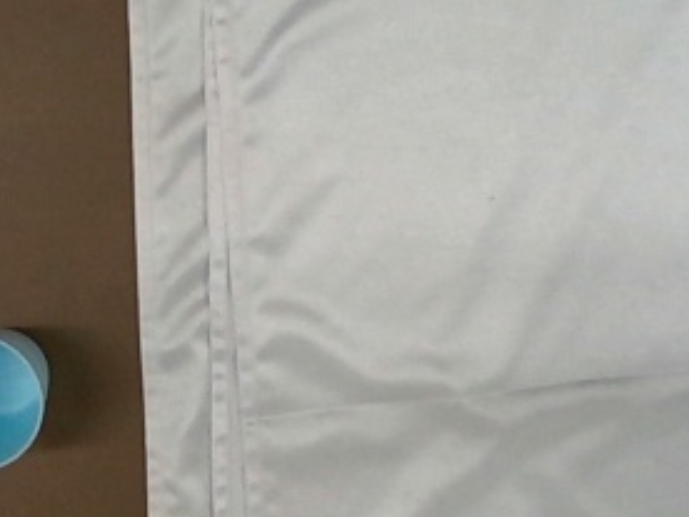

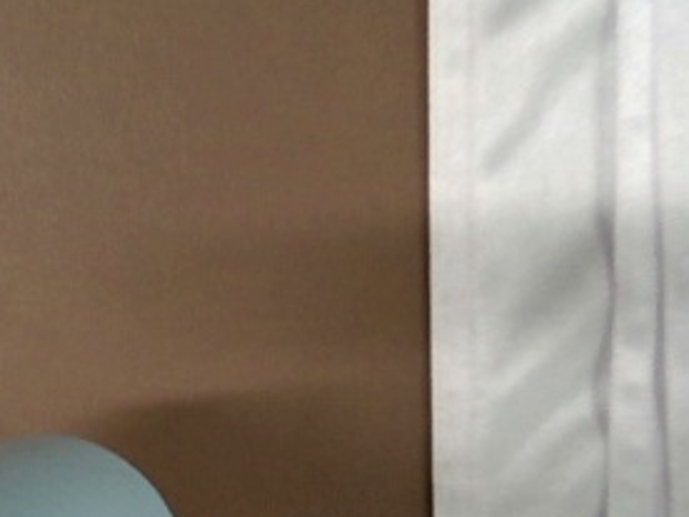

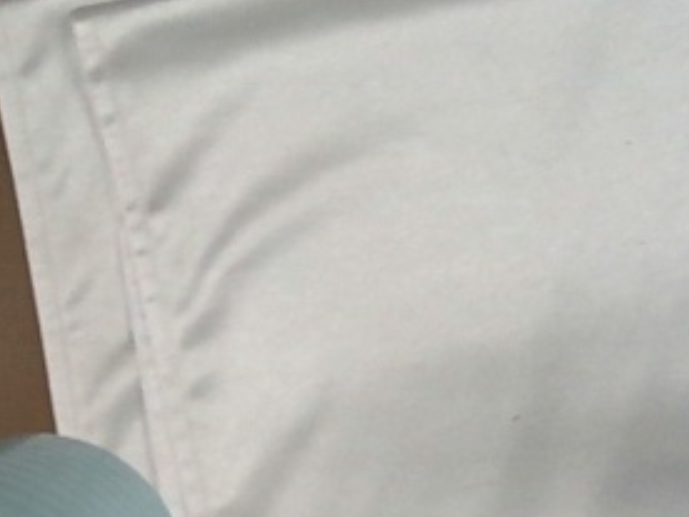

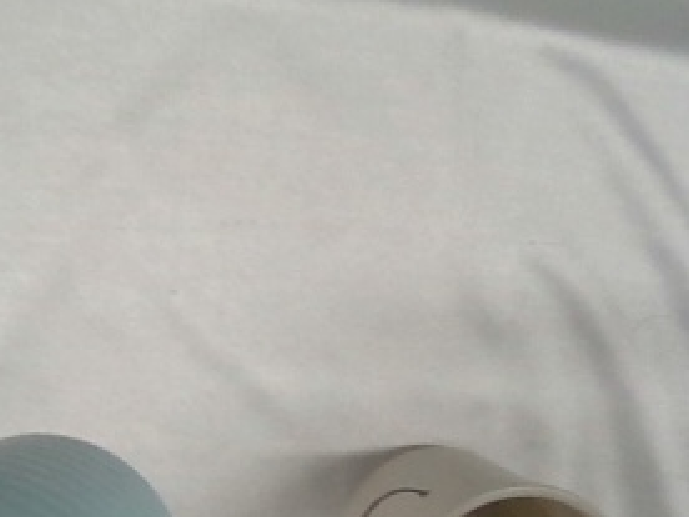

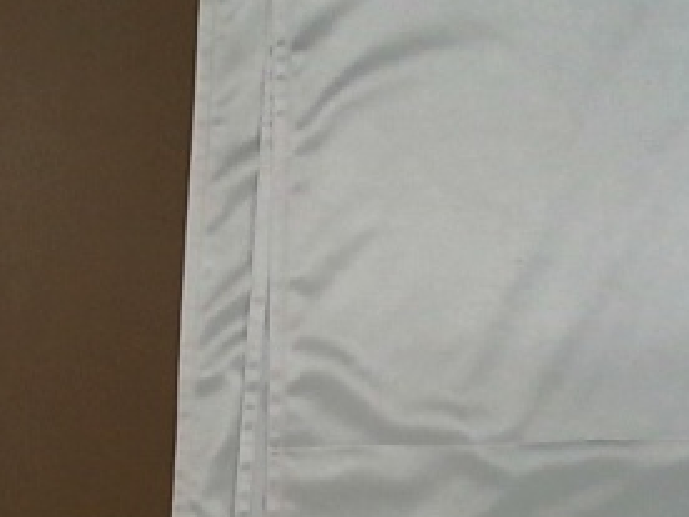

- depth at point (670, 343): 0.664 m
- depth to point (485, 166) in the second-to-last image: 0.425 m
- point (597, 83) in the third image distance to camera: 0.484 m
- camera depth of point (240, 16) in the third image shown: 0.466 m
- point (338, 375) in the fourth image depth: 0.409 m
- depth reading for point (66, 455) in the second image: 0.178 m
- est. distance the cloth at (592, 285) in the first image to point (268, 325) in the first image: 0.203 m
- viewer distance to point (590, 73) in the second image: 0.247 m
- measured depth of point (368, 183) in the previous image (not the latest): 0.411 m
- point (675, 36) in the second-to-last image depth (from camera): 0.446 m
